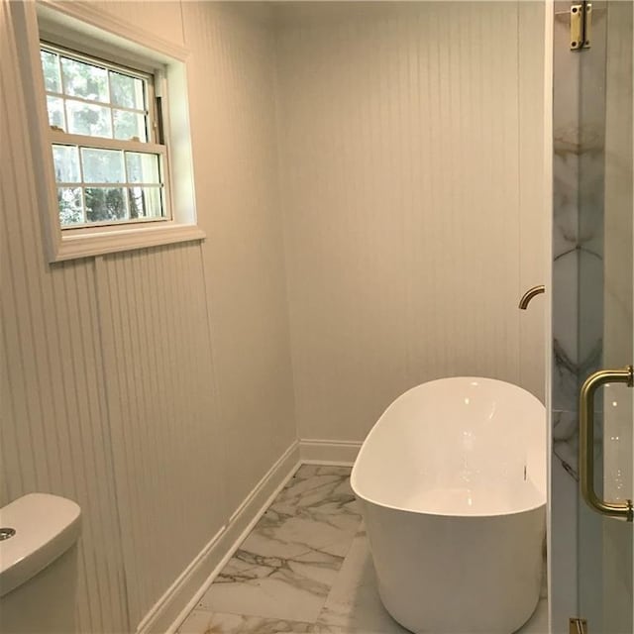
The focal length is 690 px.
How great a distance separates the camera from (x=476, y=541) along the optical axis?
217 centimetres

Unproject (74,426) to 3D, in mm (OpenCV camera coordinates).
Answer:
(-695, 314, 1982)

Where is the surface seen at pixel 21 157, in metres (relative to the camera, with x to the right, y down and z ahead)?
(-0.75, -0.41, 1.76)

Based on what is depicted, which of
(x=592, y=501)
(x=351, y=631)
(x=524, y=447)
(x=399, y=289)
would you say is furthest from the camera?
(x=399, y=289)

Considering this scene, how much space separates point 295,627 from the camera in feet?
8.17

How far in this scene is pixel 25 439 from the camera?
1.78 meters

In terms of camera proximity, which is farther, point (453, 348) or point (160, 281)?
point (453, 348)

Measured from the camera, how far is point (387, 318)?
12.4ft

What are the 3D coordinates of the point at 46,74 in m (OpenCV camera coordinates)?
(-0.82, -0.74, 2.10)

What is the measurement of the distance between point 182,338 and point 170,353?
11 cm

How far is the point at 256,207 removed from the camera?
3443 mm

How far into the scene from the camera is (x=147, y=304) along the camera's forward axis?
2381 millimetres

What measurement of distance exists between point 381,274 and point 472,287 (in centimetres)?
48

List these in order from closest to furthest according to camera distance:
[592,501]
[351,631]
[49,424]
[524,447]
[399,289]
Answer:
[592,501] < [49,424] < [351,631] < [524,447] < [399,289]

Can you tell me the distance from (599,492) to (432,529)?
3.40 feet

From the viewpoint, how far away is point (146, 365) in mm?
2379

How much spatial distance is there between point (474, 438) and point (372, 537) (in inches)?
50.1

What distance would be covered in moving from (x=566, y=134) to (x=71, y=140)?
1.57 meters

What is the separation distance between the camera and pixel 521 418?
326cm

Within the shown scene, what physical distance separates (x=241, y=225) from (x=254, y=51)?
2.95 feet

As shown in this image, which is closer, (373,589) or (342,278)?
(373,589)

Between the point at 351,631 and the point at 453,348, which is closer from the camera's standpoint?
the point at 351,631

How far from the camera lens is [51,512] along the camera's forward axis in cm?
161
